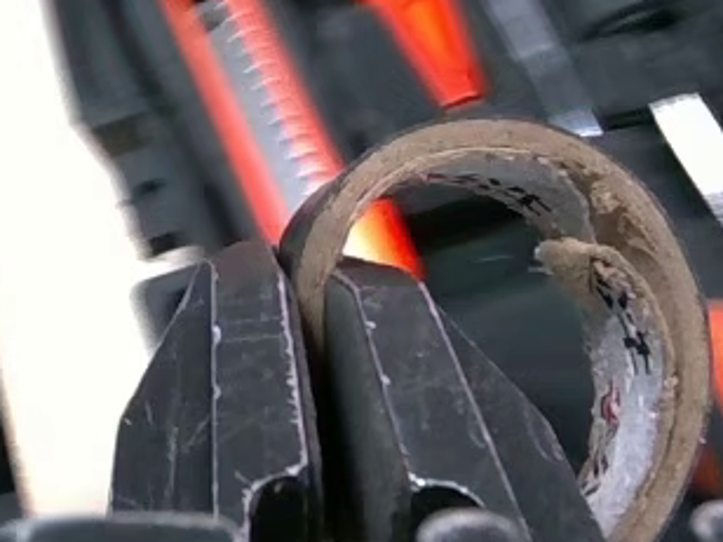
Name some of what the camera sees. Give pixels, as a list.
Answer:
- grey tape roll [557,303]

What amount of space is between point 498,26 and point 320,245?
13.2 cm

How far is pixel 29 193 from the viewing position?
0.664 feet

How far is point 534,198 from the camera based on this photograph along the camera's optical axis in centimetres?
11.8

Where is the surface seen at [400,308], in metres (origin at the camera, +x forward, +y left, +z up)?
(0.082, -0.003, -0.003)

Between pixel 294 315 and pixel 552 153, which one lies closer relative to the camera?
pixel 294 315

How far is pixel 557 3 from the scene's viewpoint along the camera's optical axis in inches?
8.47

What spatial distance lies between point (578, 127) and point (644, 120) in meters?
0.01

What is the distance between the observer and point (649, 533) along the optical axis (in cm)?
10.6

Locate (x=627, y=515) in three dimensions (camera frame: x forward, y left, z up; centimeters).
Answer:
(10.8, -2.9, -2.7)

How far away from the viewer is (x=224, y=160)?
0.19 meters

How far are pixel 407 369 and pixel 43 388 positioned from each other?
132mm

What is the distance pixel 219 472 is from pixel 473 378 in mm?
23

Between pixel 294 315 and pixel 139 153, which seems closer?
pixel 294 315

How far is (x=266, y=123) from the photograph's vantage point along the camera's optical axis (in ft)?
0.64

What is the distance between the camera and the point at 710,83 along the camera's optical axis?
8.27 inches

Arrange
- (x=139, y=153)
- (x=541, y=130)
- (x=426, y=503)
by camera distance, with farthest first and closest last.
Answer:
(x=139, y=153) → (x=541, y=130) → (x=426, y=503)

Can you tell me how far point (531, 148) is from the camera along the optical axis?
4.15 inches
